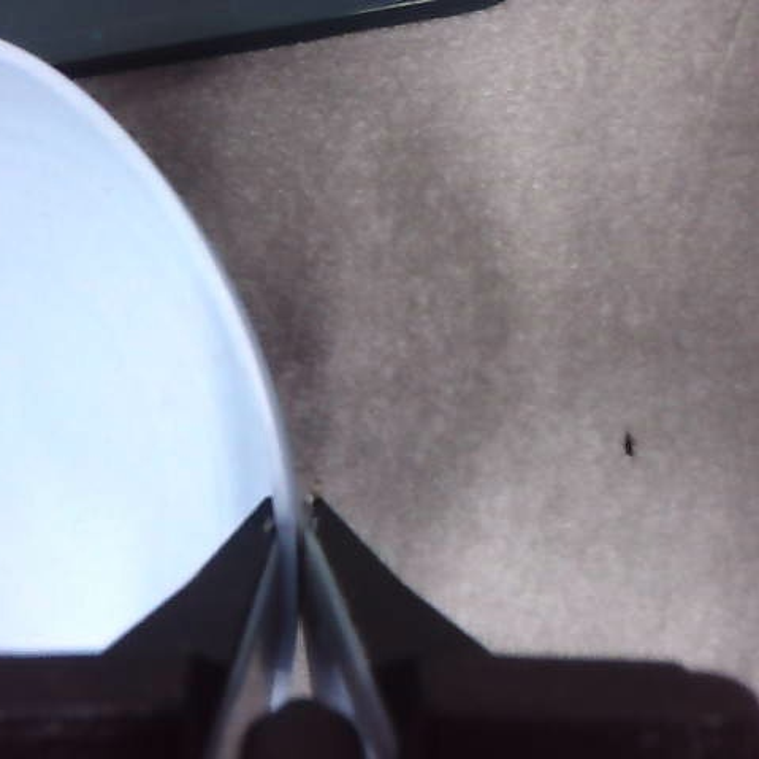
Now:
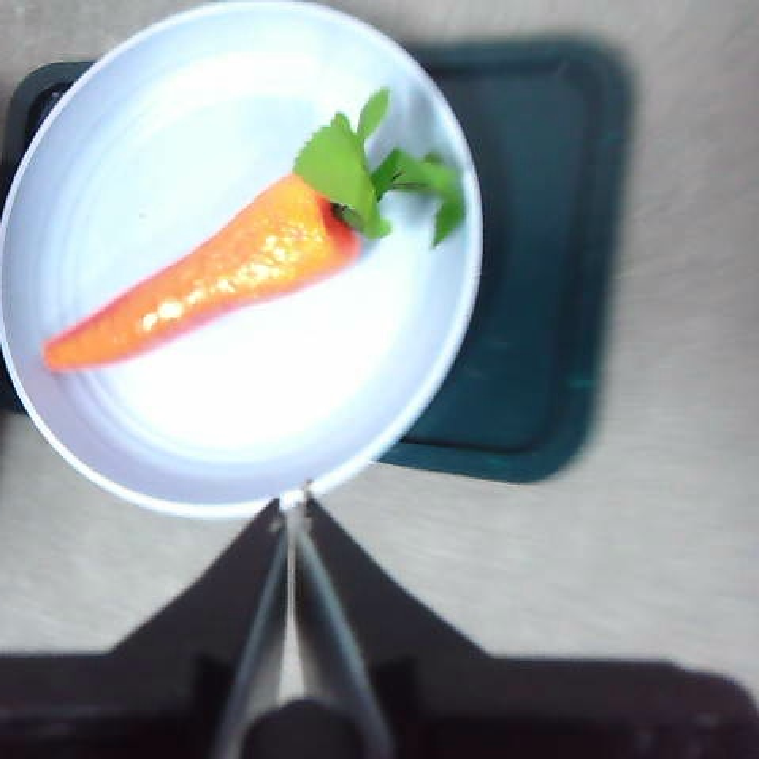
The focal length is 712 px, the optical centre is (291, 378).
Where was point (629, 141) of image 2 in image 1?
out of view
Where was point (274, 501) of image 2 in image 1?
on the gripper
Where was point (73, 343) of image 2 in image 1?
out of view
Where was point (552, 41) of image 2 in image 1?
out of view
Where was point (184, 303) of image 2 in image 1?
out of view
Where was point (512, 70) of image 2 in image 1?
out of view
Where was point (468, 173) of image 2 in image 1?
out of view
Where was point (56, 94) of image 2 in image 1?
out of view
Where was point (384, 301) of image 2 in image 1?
out of view
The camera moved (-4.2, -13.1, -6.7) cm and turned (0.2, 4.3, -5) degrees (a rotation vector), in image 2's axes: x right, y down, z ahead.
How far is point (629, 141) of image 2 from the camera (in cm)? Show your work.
Match in image 1: out of view, so can't triangulate
Depth by eye ~ 25.1 cm
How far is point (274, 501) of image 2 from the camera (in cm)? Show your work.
Match in image 1: it moves with the camera, so can't triangulate
Depth by eye ~ 12.9 cm
